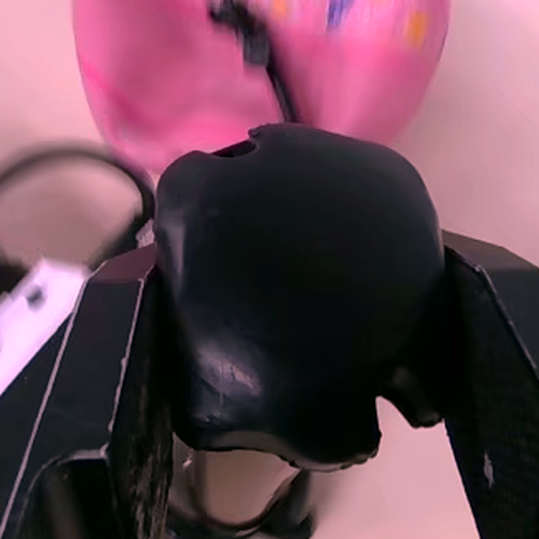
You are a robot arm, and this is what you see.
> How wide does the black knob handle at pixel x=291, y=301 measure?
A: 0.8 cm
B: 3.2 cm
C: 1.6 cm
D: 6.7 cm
B
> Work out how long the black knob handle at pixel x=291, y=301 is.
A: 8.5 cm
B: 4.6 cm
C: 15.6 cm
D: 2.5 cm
B
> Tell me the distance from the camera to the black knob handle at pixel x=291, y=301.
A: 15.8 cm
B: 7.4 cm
B
